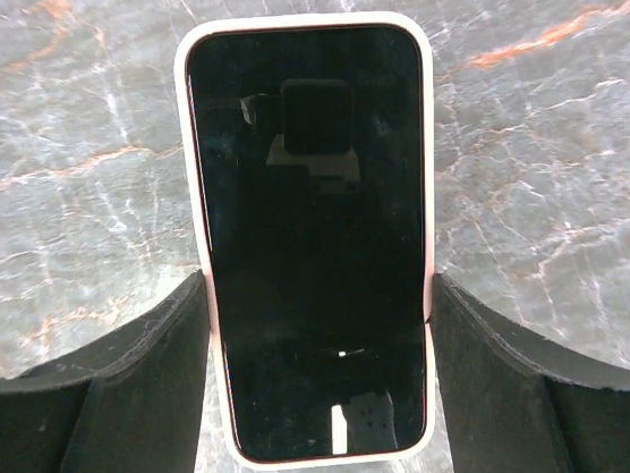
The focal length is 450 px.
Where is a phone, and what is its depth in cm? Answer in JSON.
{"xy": [305, 110], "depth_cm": 13.1}
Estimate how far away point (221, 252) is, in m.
0.14
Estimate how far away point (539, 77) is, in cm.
19.5
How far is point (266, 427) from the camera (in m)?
0.15
